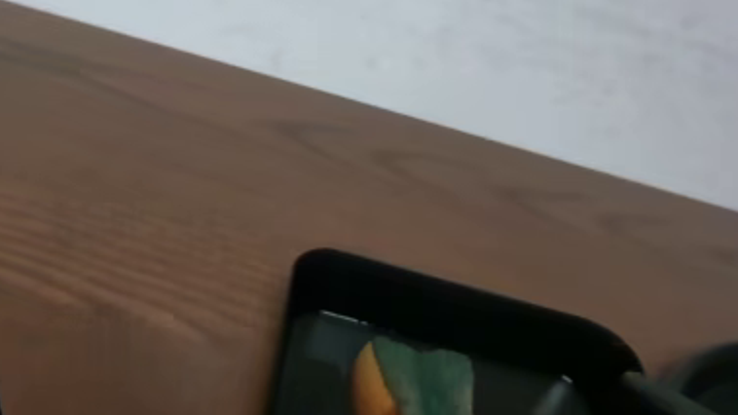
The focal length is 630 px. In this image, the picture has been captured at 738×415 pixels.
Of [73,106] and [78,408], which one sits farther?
[73,106]

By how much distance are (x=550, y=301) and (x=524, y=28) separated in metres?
0.25

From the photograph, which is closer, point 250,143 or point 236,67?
point 250,143

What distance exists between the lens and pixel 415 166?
21.10 inches

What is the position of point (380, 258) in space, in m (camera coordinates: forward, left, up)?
(0.418, -0.006, -0.033)

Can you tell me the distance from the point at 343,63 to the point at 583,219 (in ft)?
0.82

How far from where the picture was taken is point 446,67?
1.915ft

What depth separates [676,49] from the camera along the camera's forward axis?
574 millimetres

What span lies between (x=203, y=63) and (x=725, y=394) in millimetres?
475

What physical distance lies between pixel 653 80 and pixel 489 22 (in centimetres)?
15.8

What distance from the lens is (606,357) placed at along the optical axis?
1.154 ft

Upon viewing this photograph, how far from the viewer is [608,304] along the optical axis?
18.01 inches

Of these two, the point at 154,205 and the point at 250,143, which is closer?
the point at 154,205

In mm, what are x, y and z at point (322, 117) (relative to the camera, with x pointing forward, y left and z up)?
(558, 43, 80)

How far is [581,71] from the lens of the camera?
1.918 ft

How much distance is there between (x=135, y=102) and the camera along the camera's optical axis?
484mm

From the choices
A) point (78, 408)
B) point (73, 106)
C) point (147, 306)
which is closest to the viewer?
point (78, 408)

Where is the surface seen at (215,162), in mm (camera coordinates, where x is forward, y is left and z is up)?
(448, 112, 32)

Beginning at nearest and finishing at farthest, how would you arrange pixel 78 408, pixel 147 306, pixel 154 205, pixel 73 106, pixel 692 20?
1. pixel 78 408
2. pixel 147 306
3. pixel 154 205
4. pixel 73 106
5. pixel 692 20

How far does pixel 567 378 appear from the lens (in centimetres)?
37.1

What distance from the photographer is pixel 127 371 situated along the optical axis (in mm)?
286

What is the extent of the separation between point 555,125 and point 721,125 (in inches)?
5.84

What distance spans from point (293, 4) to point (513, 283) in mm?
304
